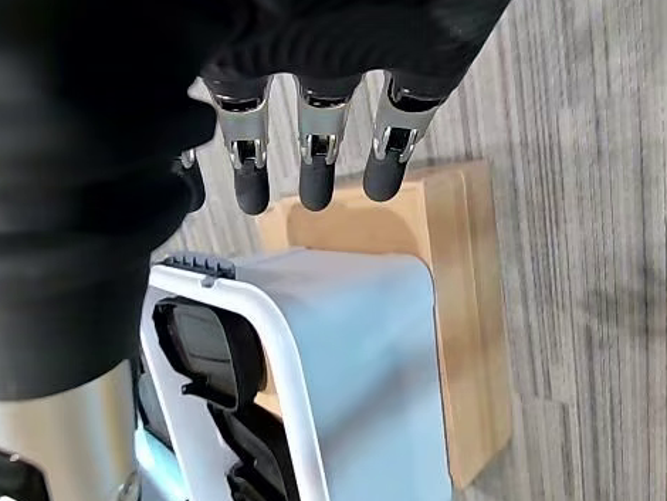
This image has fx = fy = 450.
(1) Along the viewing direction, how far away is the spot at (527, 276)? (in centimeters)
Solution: 58.3 centimeters
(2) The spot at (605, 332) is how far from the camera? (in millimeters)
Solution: 548 millimeters
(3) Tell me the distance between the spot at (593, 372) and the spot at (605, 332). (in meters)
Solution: 0.058 meters
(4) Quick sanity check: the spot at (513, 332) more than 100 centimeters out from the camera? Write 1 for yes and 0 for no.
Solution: 0
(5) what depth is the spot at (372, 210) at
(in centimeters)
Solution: 51.8 centimeters
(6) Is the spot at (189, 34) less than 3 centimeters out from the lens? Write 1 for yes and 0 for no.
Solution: 0
